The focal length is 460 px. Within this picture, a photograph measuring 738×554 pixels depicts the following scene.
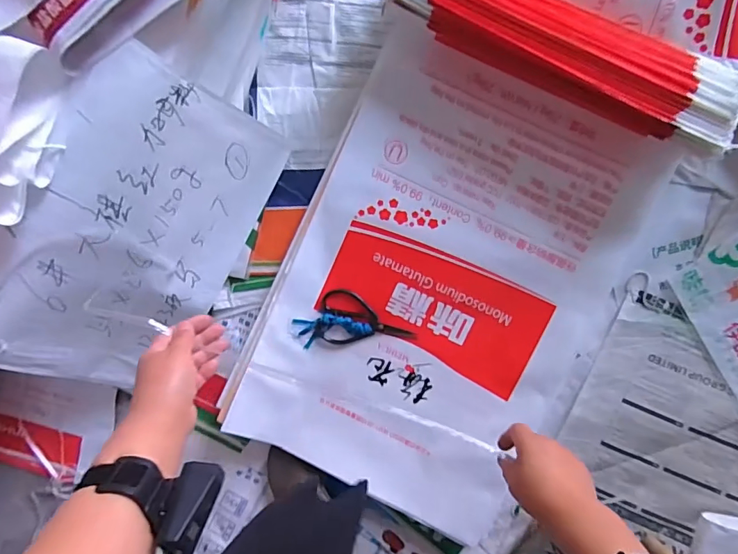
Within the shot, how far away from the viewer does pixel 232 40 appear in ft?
2.409

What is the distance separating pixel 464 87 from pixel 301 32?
11.73 inches

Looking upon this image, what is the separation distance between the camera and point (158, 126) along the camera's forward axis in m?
0.680

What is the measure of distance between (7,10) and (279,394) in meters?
0.670

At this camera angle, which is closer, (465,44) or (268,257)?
(465,44)

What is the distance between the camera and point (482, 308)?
31.15 inches

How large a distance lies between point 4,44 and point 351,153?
0.480 meters

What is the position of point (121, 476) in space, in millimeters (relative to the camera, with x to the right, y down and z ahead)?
(-197, 161, 379)

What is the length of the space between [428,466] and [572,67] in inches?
27.17

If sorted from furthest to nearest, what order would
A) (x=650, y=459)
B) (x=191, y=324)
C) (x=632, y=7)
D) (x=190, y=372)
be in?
(x=650, y=459) > (x=632, y=7) > (x=191, y=324) > (x=190, y=372)

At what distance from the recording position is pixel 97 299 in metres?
0.781

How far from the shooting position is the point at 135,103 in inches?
26.33

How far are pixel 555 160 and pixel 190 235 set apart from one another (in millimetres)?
620

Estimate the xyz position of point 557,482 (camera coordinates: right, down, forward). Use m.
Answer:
(0.183, 0.200, 0.429)

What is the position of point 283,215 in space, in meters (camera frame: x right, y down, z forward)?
(-0.152, -0.110, 0.852)

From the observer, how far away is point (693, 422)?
781 millimetres

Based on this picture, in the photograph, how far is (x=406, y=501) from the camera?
2.718 feet

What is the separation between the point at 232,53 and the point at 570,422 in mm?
843

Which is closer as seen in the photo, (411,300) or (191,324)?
(191,324)

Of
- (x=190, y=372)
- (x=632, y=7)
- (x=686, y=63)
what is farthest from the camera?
(x=632, y=7)

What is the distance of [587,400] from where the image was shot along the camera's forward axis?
80.4 centimetres

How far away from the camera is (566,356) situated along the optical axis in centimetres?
79.1

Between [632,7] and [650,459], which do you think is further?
[650,459]
